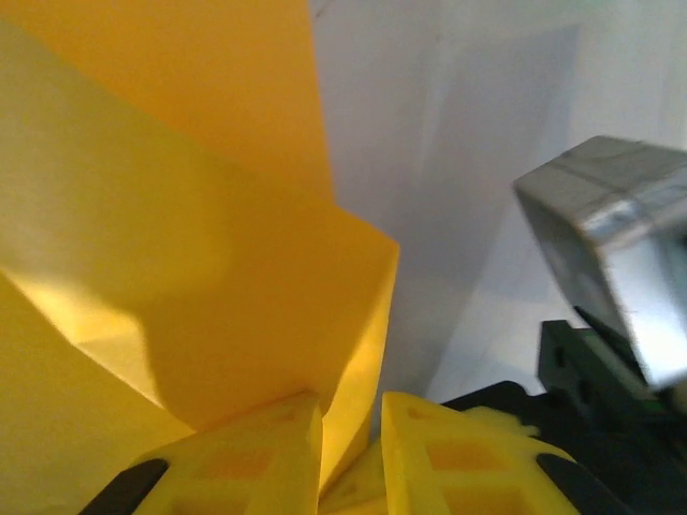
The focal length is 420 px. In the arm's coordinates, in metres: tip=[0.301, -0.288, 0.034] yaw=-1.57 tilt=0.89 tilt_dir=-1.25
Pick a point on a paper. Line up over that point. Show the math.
Paper: pixel (215, 268)
Where the gripper would land: (311, 395)
Offset right in the image ≈ -0.021 m
Offset up in the image ≈ 0.034 m
Image right, in the arm's axes = (cos(yaw), sin(yaw)) = (cos(-1.57), sin(-1.57)) = (0.001, -1.000)
Image up, in the arm's axes = (-sin(yaw), cos(yaw)) = (1.000, 0.001)
Move = offset right × image right + offset up × image up = -0.021 × (0.001, -1.000) + 0.034 × (1.000, 0.001) = (0.034, 0.021) m
Goal = tip + move = (0.301, -0.288) + (0.034, 0.021) = (0.335, -0.267) m
Length of the move = √(0.034² + 0.021²) = 0.040 m
Lined up before the move (within 0.02 m)? 0.040 ≥ 0.02, so no
